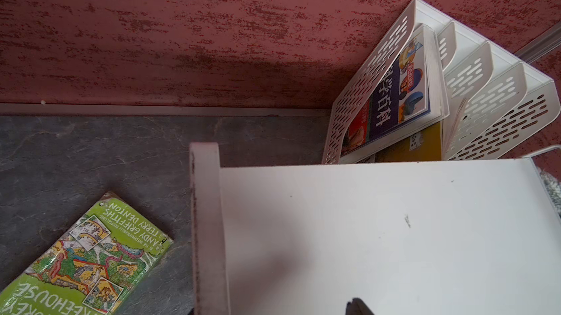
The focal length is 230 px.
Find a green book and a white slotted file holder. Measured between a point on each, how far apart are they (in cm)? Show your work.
Green book: at (62, 299), depth ≈ 32.4 cm
White slotted file holder: at (465, 53), depth ≈ 42.7 cm
Gap in the image plane ≈ 77.2 cm
Depth gap = 42.7 − 32.4 = 10.3 cm
Distance = √(gap in the image plane² + depth gap²) = √(77.2² + 10.3²) = 77.9 cm
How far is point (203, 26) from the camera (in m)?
0.358
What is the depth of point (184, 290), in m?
0.394
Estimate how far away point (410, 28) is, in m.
0.371
